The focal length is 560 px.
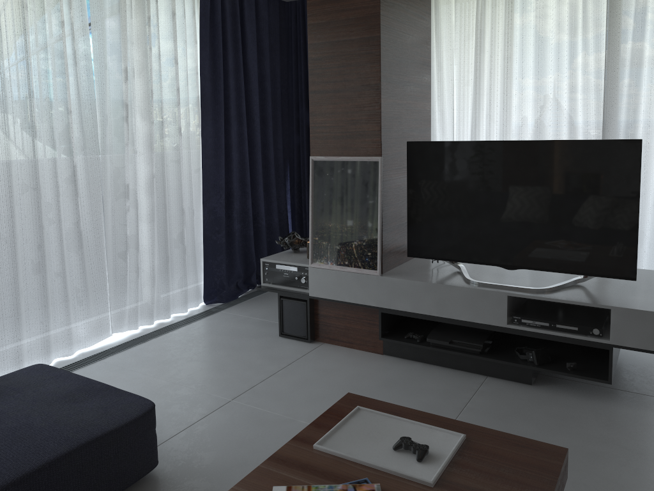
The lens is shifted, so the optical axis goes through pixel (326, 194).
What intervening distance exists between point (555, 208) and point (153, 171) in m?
2.62

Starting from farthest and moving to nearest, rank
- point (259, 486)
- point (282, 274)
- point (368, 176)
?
point (282, 274), point (368, 176), point (259, 486)

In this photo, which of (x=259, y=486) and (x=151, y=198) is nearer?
(x=259, y=486)

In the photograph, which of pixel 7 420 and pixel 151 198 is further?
pixel 151 198

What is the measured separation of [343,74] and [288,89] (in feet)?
6.54

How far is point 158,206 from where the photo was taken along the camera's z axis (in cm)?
407

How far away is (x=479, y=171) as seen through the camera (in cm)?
316

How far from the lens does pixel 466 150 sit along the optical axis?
319 cm

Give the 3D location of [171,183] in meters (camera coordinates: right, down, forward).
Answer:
(-1.15, -0.08, 4.18)

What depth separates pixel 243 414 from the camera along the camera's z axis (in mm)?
2738

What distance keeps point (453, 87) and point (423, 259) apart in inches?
62.5

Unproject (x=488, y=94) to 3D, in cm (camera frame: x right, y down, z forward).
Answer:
(127, -79, 443)

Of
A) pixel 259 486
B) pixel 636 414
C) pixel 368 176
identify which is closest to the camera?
pixel 259 486

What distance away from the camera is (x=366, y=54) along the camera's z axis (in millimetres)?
3283

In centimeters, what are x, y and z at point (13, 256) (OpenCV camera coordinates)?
(-175, 34, 316)

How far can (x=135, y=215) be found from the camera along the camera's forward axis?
12.7 ft

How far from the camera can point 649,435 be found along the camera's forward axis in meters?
2.49

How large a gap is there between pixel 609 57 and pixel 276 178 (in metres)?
2.90

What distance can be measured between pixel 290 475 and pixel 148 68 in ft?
9.85

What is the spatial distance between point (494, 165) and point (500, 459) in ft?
5.69

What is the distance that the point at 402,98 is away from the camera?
11.6ft

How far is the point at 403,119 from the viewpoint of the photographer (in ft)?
11.6

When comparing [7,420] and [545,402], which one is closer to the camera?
[7,420]
